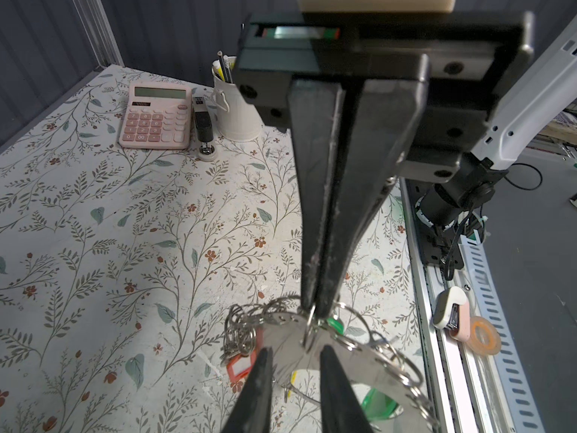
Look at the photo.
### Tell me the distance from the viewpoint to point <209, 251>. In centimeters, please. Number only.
38.3

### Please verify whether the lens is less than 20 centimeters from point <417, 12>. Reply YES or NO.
YES.

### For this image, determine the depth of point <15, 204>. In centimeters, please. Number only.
38.7

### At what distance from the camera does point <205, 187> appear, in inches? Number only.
17.6

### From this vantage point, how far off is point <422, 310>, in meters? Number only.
0.380

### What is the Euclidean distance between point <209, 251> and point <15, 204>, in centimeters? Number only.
29.6

